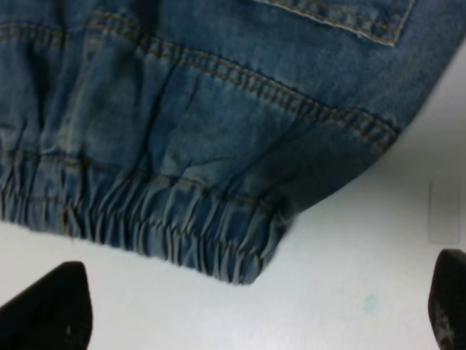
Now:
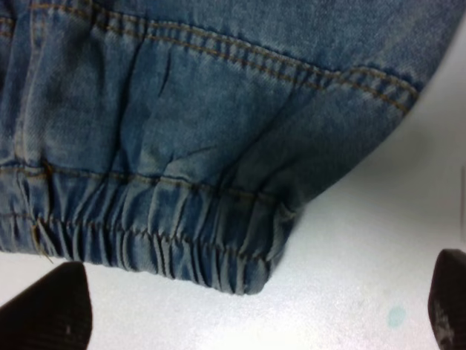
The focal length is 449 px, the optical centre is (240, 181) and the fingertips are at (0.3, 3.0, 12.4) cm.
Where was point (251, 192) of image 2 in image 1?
[254, 199]
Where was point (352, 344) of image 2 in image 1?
[332, 326]
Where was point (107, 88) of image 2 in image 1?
[142, 100]
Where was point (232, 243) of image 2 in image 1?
[233, 240]
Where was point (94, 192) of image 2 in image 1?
[120, 186]
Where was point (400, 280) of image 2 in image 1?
[373, 274]
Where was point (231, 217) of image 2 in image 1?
[235, 218]
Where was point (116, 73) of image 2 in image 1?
[151, 88]
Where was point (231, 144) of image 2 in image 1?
[240, 158]
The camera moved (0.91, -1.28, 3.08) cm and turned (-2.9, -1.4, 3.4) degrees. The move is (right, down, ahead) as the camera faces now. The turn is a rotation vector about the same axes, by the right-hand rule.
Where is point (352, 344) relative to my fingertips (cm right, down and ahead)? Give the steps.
Same point in image 1: (332, 326)
Lens distortion: small
With the camera's turn undone = (332, 326) rotated by (2.9, 1.4, -3.4) degrees = (350, 296)
Shift in y = 296 - 344 = -48 px
Pixels from centre = 296 - 181 = 115 px
Depth = (focal length × move down - pixels from centre × move ahead) / shift = (449 × (-1.28) - 115 × 3.08) / (-48) = (-574.72 - 354.2) / (-48) = -928.92 / (-48) = 19.4 cm
Right of the camera = (x - centre x) × depth / focal length = (352 - 240) × 19.4 / 449 = 4.8 cm
Down from the camera = (y - centre y) × depth / focal length = (344 - 181) × 19.4 / 449 = 7.0 cm
Offset = (right, down, depth) - fingertips = (4.8, 7.0, 19.4) - (0.3, 3.0, 12.4) = (4.5, 4.0, 7.0) cm
Is that point where the fingertips would close? no
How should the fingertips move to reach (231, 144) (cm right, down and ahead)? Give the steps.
Same point in image 1: (240, 158)
Lens distortion: small
With the camera's turn undone = (240, 158) rotated by (2.9, 1.4, -3.4) degrees = (249, 135)
Shift in x = 249 - 231 = 18 px
Pixels from centre = 249 - 240 = 9 px
Depth = (focal length × move right - pixels from centre × move ahead) / shift = (449 × 0.91 - 9 × 3.08) / 18 = (408.59 - 27.72) / 18 = 380.87 / 18 = 21.2 cm
Right of the camera = (x - centre x) × depth / focal length = (231 - 240) × 21.2 / 449 = -0.4 cm
Down from the camera = (y - centre y) × depth / focal length = (144 - 181) × 21.2 / 449 = -1.7 cm
Offset = (right, down, depth) - fingertips = (-0.4, -1.7, 21.2) - (0.3, 3.0, 12.4) = (-0.7, -4.7, 8.8) cm
Is that point where the fingertips would close? no
